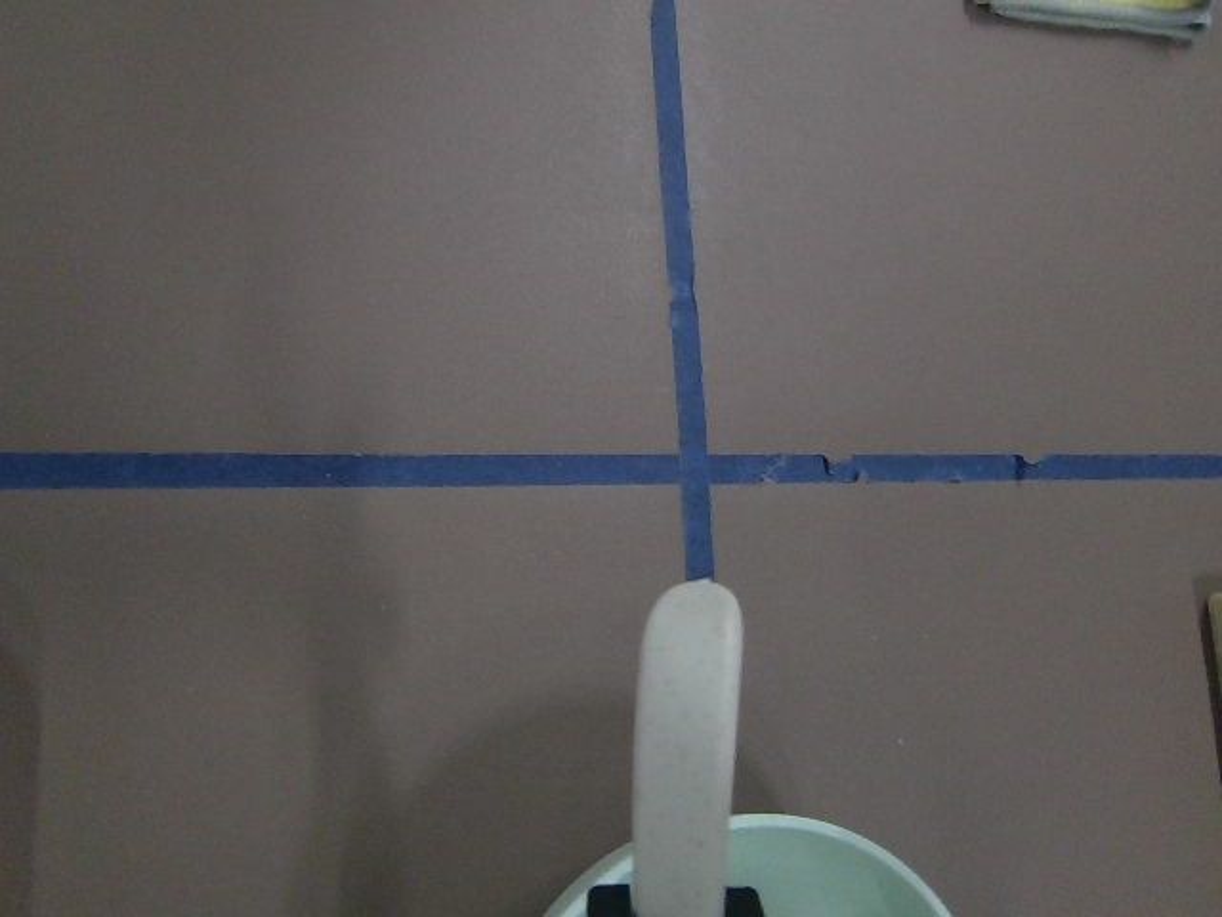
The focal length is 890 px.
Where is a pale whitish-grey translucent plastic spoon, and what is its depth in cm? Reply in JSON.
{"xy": [694, 631], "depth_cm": 11.6}
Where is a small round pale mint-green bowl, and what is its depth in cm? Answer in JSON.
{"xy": [808, 868], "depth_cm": 23.6}
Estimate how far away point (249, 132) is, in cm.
26.7
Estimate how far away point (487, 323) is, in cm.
27.7
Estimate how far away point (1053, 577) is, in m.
0.318
